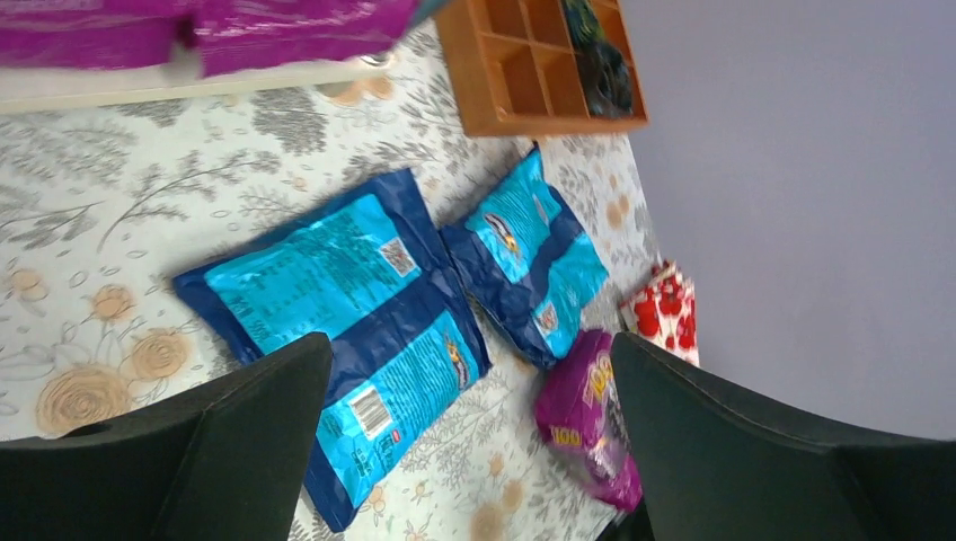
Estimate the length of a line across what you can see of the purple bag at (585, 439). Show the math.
Physical size ≈ 15.9 cm
Opposite edges: (569, 354), (597, 499)
Size in pixels = √((597 - 569)² + (499 - 354)²) = 148 px
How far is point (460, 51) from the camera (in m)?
0.482
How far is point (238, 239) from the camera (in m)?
0.327
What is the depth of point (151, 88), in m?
0.247
